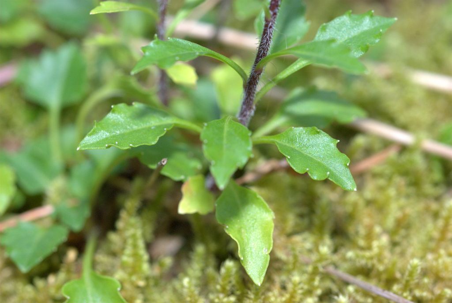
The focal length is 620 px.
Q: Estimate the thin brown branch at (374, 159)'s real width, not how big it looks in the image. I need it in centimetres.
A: 0.3 cm
